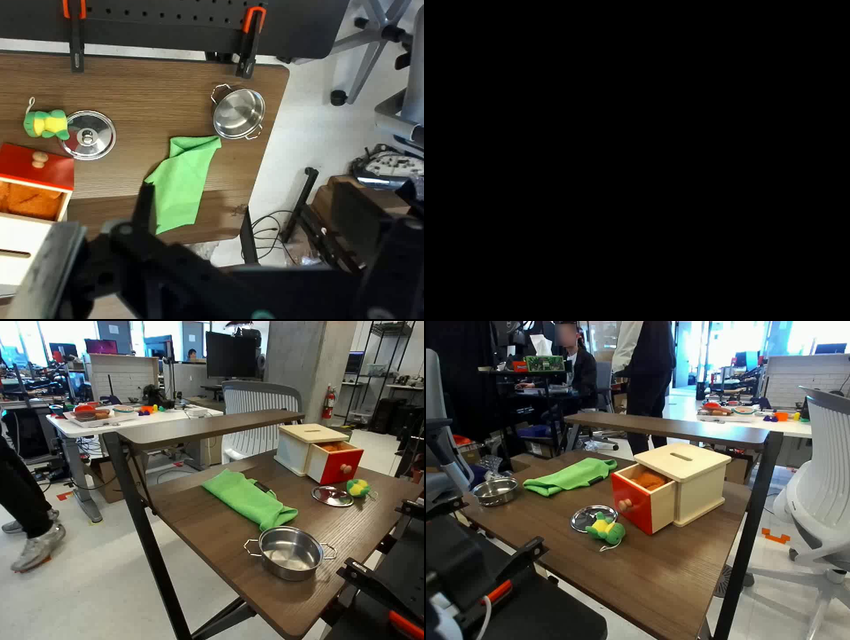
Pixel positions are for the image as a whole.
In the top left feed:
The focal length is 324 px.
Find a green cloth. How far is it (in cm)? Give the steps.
Pixel: (184, 185)
Edges: (150, 172), (203, 191)
Size in the image = sqrt((203 - 150)^2 + (191 - 172)^2) = 56 px
Actual size ≈ 11.5 cm
Depth = focal length * actual size / size in the image = 324 * 11.5 / 56 = 66.5 cm
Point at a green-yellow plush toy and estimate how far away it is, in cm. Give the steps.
Pixel: (48, 124)
Edges: (25, 116), (66, 119)
Size in the image = sqrt((66 - 25)^2 + (119 - 116)^2) = 41 px
Actual size ≈ 6.0 cm
Depth = focal length * actual size / size in the image = 324 * 6.0 / 41 = 47.4 cm
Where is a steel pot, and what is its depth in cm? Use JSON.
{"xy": [239, 113], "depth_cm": 58.8}
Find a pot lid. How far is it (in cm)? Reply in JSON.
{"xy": [90, 146], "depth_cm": 56.2}
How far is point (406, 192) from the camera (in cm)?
148.1
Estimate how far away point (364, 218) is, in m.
0.133
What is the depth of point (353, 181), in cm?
165.0
